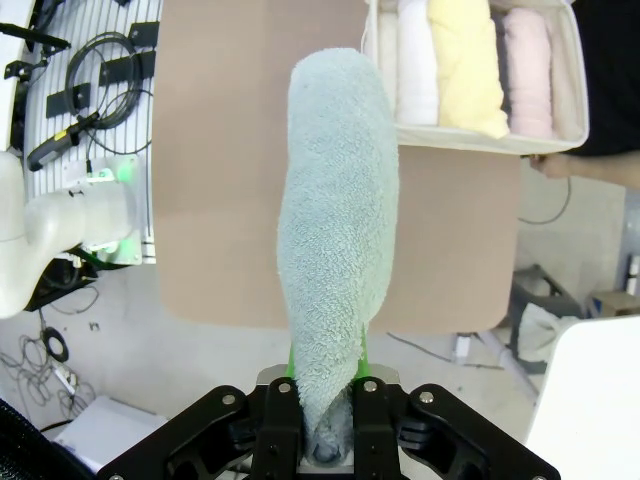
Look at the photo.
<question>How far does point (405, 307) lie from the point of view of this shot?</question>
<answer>Its depth is about 560 millimeters.</answer>
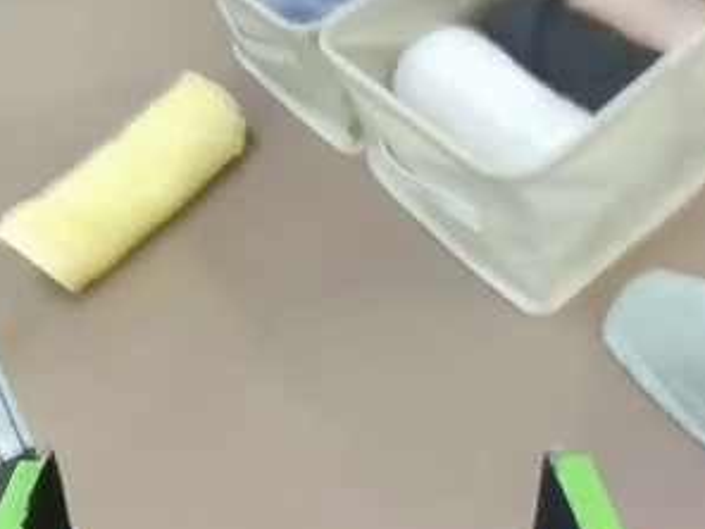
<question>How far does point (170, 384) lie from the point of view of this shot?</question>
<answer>Its depth is about 644 millimeters.</answer>
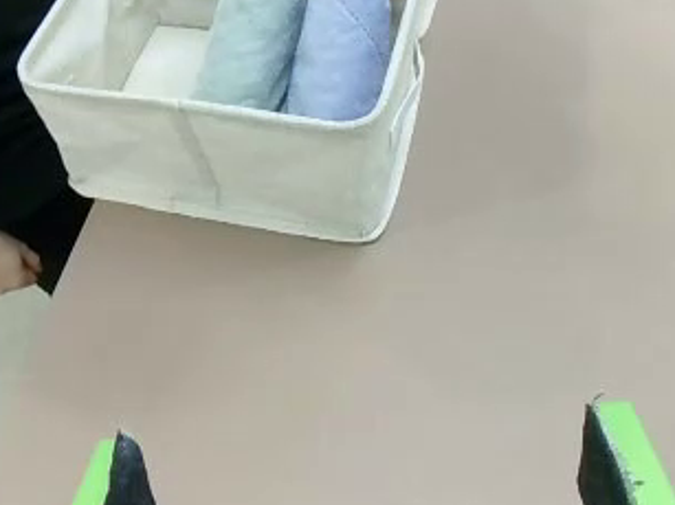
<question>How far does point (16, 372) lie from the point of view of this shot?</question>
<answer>Its depth is about 1538 millimeters.</answer>
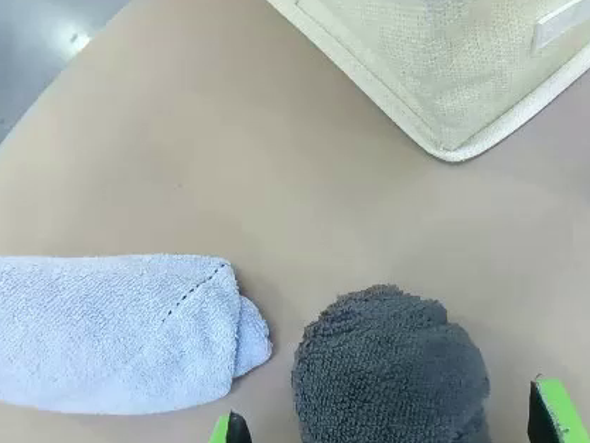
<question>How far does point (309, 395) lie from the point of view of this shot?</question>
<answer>Its depth is about 187 millimeters.</answer>
